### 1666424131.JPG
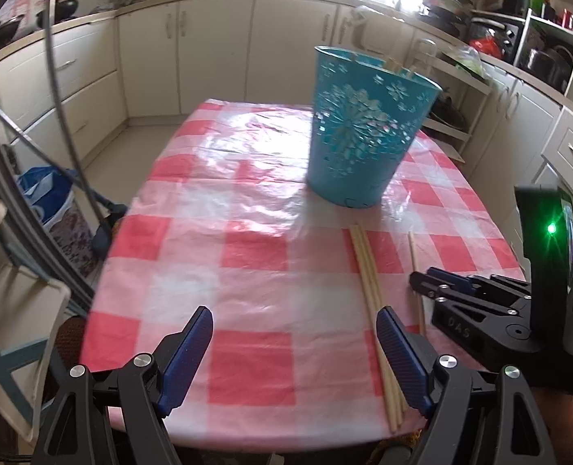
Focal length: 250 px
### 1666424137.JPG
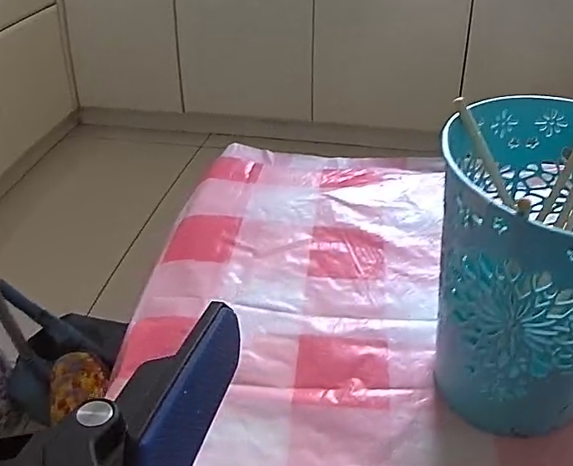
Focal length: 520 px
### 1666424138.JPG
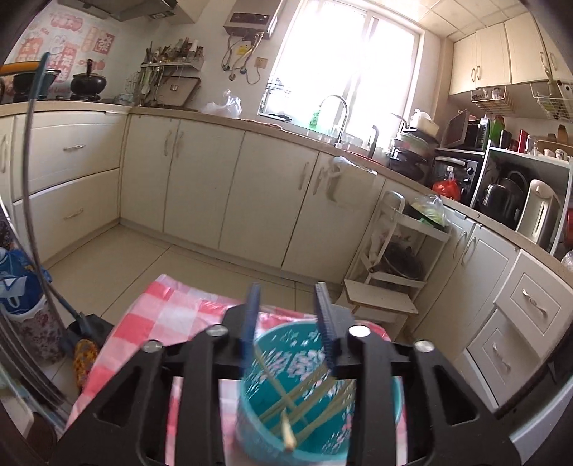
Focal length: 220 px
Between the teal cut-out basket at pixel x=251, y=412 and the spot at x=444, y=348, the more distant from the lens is the spot at x=444, y=348.
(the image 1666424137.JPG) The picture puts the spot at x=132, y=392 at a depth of 8.9 cm.
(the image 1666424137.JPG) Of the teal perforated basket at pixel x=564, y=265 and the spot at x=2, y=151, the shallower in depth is the teal perforated basket at pixel x=564, y=265.
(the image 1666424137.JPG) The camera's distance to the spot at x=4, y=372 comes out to 71.2 cm.
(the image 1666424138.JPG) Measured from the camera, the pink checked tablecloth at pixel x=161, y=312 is 30.6 cm away.
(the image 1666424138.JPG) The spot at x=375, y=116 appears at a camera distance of 142.5 cm.
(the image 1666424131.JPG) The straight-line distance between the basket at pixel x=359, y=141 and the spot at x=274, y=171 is 12.4 cm.
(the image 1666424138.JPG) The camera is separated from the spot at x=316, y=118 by 144.0 cm.
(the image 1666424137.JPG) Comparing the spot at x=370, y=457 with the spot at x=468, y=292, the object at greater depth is the spot at x=370, y=457.
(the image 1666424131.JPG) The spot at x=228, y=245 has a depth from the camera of 21.9 cm.
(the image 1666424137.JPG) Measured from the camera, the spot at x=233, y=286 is 36.6 cm away.
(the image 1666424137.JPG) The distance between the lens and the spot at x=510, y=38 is 105.3 cm.
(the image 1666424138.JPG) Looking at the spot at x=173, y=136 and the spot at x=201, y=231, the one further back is the spot at x=201, y=231.
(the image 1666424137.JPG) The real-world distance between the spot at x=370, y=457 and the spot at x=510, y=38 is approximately 108.6 cm.
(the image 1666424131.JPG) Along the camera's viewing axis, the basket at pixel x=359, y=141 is 21.2 cm out.
